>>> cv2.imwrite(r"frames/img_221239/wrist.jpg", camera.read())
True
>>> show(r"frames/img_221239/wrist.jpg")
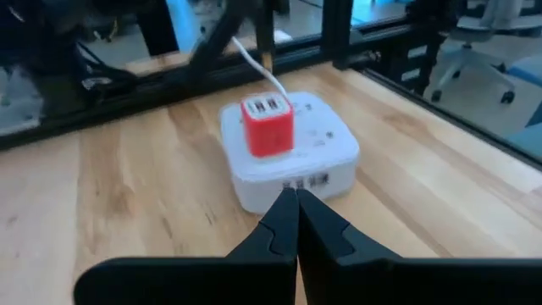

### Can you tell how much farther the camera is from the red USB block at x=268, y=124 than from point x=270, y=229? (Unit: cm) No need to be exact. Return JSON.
{"result_cm": 11}

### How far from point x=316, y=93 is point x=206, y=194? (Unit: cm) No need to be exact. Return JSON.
{"result_cm": 20}

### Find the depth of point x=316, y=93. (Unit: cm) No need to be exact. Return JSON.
{"result_cm": 35}

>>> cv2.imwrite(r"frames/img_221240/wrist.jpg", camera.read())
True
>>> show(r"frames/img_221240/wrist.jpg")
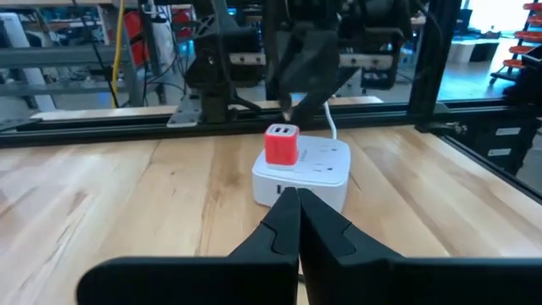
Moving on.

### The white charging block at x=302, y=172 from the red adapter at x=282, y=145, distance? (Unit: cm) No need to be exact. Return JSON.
{"result_cm": 3}

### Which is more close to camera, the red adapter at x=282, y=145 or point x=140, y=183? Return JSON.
{"result": "red adapter at x=282, y=145"}

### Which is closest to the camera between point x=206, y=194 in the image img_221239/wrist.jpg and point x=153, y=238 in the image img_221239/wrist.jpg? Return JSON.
{"result": "point x=153, y=238 in the image img_221239/wrist.jpg"}

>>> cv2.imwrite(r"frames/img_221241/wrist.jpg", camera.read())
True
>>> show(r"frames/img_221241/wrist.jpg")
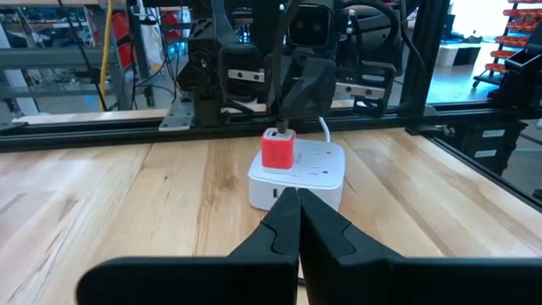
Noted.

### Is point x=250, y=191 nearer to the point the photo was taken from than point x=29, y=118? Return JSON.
{"result": true}

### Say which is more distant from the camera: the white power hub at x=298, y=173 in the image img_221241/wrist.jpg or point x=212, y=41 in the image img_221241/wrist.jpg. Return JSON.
{"result": "point x=212, y=41 in the image img_221241/wrist.jpg"}

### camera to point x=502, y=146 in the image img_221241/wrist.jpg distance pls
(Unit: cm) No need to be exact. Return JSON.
{"result_cm": 53}

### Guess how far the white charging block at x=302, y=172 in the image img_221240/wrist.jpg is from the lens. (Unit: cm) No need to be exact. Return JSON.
{"result_cm": 27}

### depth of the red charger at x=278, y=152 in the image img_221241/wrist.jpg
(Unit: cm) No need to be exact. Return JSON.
{"result_cm": 27}

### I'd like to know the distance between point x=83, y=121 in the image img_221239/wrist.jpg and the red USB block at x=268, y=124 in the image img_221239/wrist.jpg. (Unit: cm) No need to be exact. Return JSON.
{"result_cm": 25}

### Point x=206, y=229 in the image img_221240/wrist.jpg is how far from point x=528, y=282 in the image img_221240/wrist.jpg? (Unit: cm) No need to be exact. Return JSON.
{"result_cm": 26}

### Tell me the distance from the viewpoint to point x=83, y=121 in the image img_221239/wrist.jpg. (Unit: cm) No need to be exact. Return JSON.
{"result_cm": 31}

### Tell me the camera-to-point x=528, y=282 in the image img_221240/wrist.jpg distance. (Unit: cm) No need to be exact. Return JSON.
{"result_cm": 4}

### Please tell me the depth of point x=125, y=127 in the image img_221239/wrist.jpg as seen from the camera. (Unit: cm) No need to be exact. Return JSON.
{"result_cm": 31}

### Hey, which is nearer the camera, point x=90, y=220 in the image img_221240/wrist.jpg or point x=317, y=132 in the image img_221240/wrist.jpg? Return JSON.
{"result": "point x=90, y=220 in the image img_221240/wrist.jpg"}

